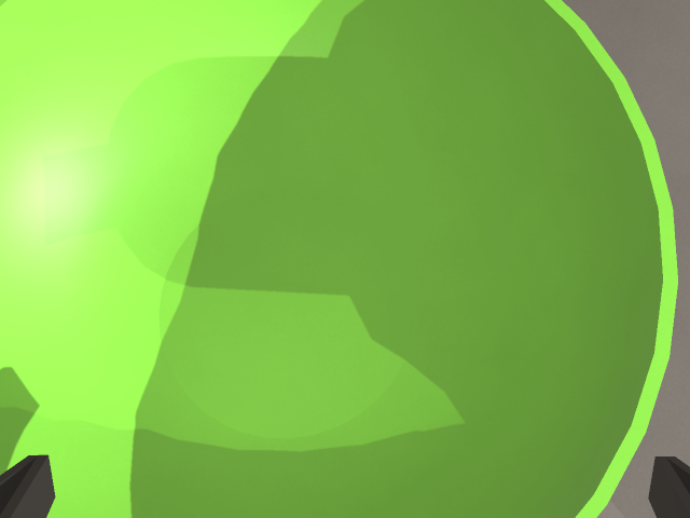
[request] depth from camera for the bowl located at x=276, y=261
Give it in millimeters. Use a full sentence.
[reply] In this image, the depth of the bowl located at x=276, y=261 is roughly 250 mm.
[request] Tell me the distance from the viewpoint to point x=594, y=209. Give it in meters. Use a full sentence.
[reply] The z-distance from the camera to point x=594, y=209 is 0.207 m.
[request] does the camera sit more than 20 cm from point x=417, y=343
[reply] Yes.
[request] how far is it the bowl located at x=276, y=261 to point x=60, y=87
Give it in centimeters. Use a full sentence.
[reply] A straight line from the bowl located at x=276, y=261 to point x=60, y=87 would be 7.6 cm long.
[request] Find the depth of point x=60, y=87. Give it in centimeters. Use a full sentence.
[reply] Looking through the camera, point x=60, y=87 is about 23.6 cm away.
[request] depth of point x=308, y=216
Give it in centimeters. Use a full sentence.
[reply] The distance from the camera to point x=308, y=216 is 25.3 cm.
